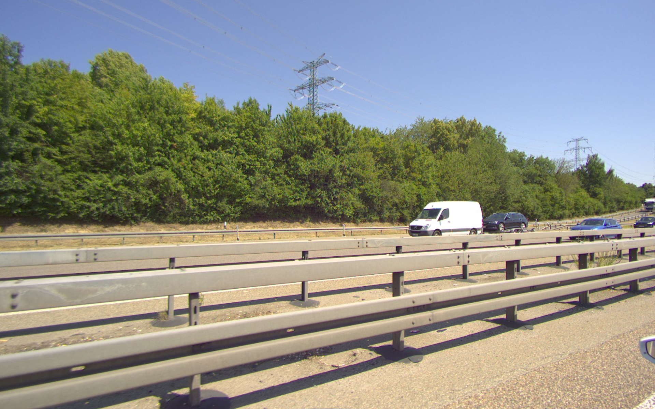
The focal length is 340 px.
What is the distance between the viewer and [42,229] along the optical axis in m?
20.9

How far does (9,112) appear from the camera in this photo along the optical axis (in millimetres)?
20665

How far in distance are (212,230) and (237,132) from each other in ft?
44.6

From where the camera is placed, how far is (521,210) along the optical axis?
65.2 metres

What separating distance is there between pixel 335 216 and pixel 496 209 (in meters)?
35.5

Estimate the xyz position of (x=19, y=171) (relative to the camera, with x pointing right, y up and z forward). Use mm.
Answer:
(-19383, 2097, 20947)

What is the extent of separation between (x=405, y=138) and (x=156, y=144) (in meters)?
33.2

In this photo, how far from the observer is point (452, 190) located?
49.6 metres

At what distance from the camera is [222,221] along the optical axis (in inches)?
932

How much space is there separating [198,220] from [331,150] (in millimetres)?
15675

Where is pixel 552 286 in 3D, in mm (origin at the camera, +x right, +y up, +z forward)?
(2949, -1008, 4446)

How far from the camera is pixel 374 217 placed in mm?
39858

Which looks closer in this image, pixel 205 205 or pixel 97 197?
pixel 97 197

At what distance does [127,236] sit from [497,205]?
57.0 meters

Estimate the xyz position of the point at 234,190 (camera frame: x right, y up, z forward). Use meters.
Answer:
(-8.18, 1.34, 28.94)

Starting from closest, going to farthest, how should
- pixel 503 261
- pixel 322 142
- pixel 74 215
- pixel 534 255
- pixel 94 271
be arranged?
pixel 503 261 → pixel 534 255 → pixel 94 271 → pixel 74 215 → pixel 322 142

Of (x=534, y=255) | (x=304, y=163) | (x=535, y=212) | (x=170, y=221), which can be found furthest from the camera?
(x=535, y=212)

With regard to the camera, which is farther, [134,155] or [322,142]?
[322,142]

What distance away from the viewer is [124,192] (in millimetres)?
23325

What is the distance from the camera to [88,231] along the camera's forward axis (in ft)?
62.8

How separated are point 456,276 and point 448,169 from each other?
43.9m

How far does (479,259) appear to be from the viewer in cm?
409

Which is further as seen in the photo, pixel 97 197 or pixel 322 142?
pixel 322 142
